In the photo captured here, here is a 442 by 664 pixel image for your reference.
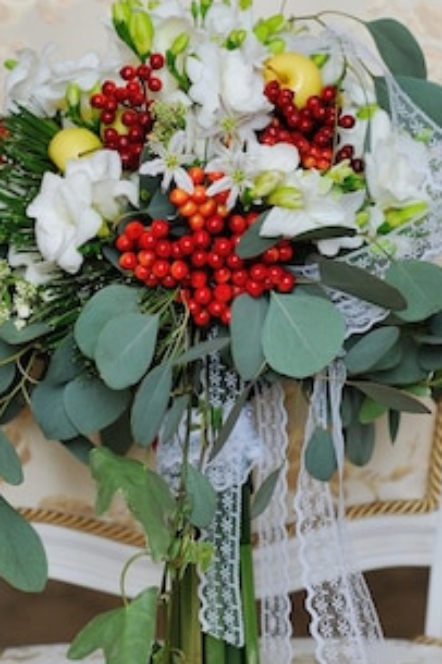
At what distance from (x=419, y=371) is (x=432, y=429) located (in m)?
0.22

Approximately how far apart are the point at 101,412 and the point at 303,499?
142 millimetres

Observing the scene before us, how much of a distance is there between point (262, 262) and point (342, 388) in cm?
16

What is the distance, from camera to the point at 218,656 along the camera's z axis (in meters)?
1.10

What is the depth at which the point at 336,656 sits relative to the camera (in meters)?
1.05

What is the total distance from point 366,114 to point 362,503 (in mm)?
381

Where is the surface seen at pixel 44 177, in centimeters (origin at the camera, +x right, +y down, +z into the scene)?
(-10, -9, 98)

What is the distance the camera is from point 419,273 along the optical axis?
101 centimetres

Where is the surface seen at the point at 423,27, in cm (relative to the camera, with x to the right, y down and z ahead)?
(15, -22, 127)

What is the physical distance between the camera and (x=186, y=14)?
1.03 metres

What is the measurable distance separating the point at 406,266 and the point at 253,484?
0.20 meters

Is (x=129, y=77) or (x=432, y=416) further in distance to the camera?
(x=432, y=416)

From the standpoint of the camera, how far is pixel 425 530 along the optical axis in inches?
51.3

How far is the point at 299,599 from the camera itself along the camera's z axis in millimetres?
2360

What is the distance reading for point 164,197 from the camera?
0.99 m

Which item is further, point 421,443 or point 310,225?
point 421,443

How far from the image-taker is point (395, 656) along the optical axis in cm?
122

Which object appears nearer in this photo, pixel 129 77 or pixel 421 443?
pixel 129 77

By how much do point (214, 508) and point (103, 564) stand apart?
1.02ft

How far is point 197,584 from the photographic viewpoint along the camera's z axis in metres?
1.06

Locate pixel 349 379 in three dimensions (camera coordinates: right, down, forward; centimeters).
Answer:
(8, 3, 107)
